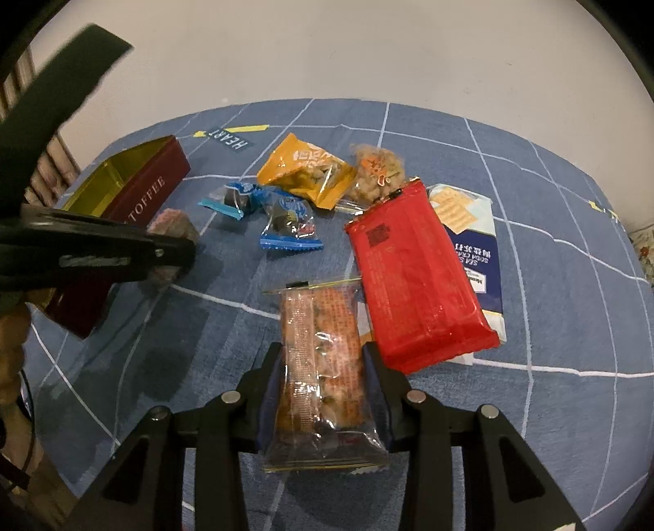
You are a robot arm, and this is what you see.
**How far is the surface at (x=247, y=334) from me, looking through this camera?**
About 5.4 inches

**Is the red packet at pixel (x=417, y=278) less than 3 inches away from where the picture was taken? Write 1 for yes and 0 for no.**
0

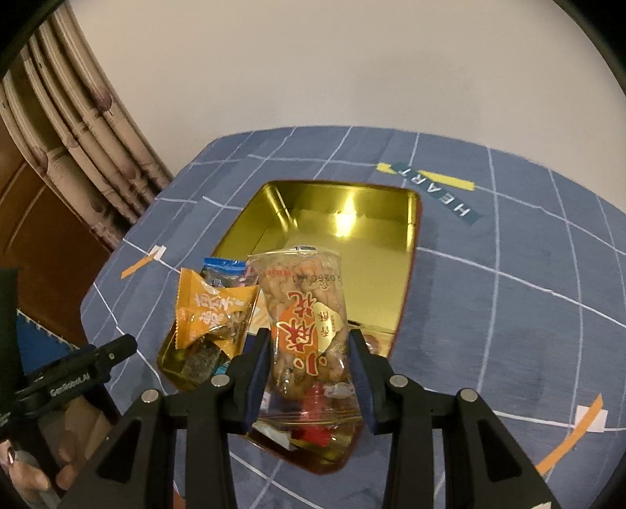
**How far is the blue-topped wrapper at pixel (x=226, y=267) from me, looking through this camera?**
About 8.1 inches

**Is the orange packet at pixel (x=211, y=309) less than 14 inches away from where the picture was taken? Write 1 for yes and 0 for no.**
1

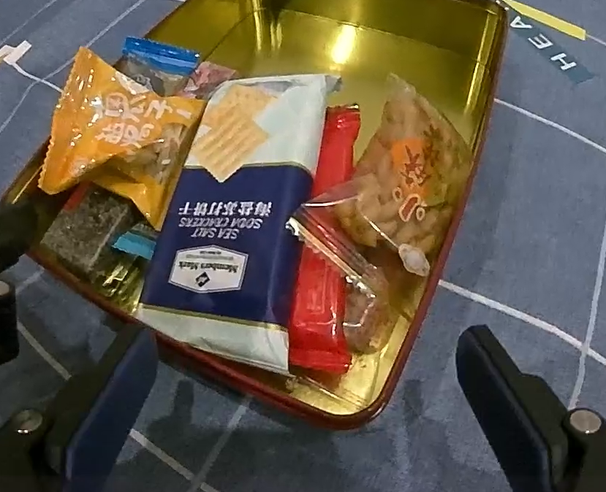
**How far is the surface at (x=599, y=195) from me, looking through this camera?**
About 8.0 inches

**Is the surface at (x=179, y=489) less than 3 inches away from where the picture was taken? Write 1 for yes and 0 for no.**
0

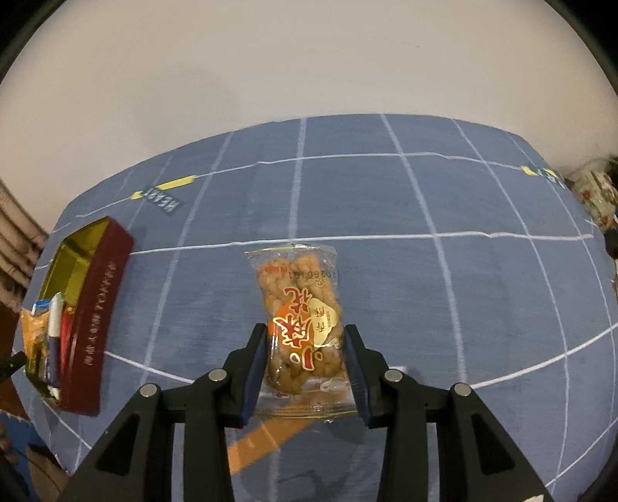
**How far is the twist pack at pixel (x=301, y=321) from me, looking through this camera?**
About 4.3 inches

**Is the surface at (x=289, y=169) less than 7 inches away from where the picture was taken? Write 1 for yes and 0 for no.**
0

